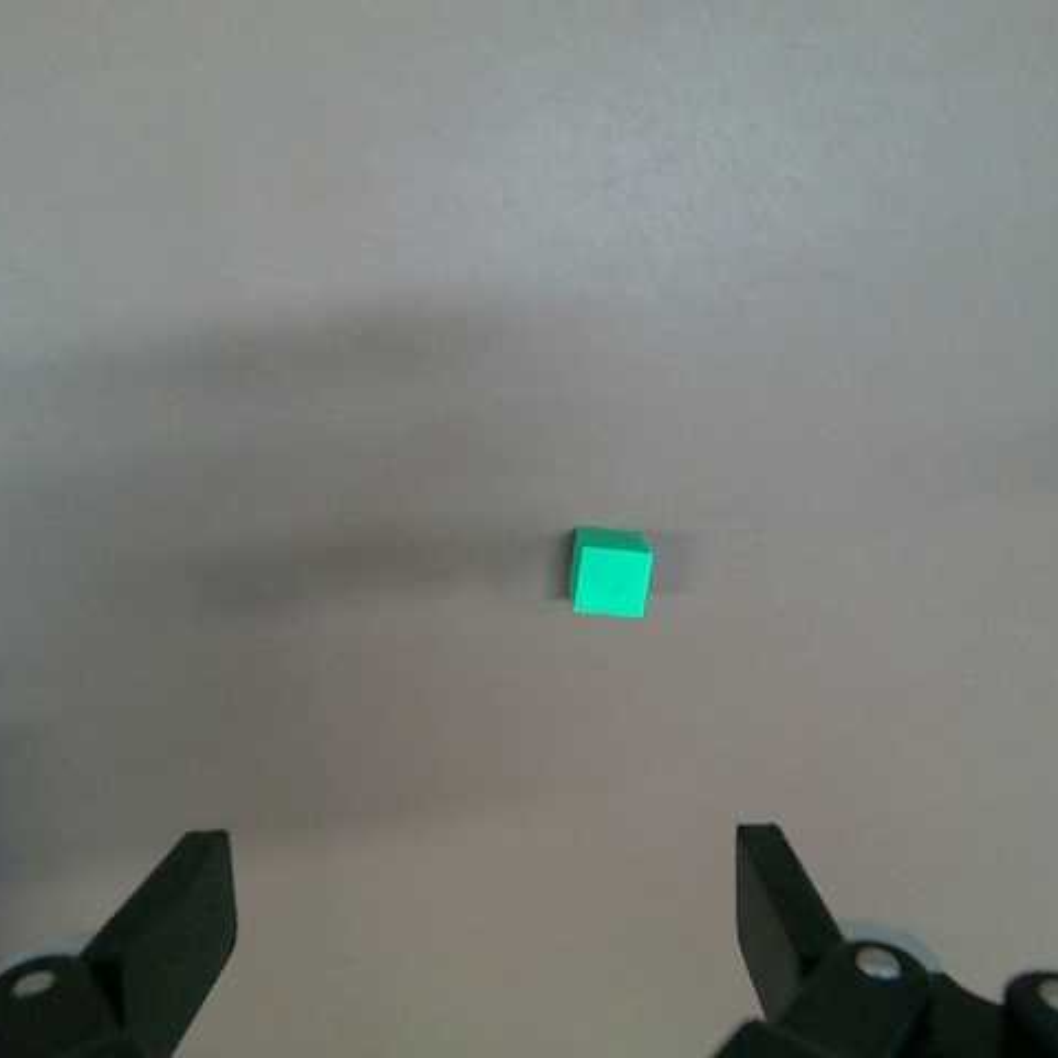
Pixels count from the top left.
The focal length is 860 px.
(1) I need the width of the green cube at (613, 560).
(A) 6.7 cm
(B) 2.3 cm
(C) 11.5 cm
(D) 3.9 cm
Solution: (D)
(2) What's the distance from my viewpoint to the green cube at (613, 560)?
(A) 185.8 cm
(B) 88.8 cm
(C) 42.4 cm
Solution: (C)
